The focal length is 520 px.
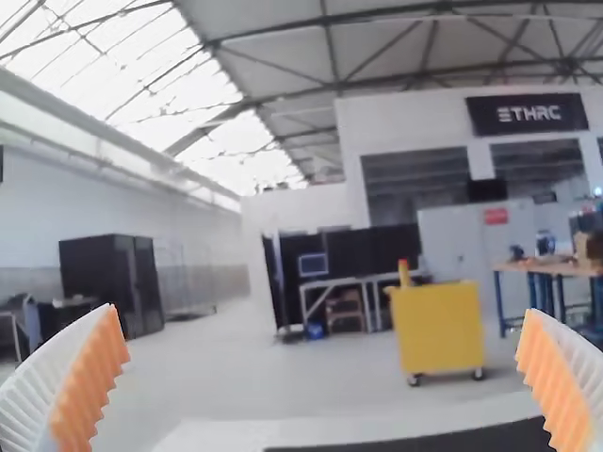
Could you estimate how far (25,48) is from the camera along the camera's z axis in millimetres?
3675

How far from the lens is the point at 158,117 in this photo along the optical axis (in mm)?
5905

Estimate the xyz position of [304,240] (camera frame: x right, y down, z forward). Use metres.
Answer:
(-0.271, 0.070, 6.975)

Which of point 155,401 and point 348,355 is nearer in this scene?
point 155,401

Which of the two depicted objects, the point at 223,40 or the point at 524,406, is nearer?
the point at 524,406

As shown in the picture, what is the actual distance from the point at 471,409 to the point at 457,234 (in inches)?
205.48

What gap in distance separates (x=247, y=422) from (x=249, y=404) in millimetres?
2619

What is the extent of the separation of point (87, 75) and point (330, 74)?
104.06 inches

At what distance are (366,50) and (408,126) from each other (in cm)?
121.3

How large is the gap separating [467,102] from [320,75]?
170.8cm

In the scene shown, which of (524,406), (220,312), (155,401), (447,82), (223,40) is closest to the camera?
(524,406)

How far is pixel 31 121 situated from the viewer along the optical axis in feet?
13.955

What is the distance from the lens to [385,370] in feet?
14.393

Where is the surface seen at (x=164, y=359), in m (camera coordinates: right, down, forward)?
(-1.803, 1.391, 5.455)

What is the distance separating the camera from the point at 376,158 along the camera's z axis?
239.83 inches

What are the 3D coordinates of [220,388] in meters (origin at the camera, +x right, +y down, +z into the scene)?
(-0.872, 1.282, 4.122)

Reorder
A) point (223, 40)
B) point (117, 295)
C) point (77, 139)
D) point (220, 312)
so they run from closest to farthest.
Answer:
point (223, 40), point (77, 139), point (117, 295), point (220, 312)

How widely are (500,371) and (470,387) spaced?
1.450ft

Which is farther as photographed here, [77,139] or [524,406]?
[77,139]

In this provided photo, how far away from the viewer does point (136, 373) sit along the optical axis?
479.1 cm

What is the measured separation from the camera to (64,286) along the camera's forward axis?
20.171 ft

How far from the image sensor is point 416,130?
5.767m

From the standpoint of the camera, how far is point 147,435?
9.702ft
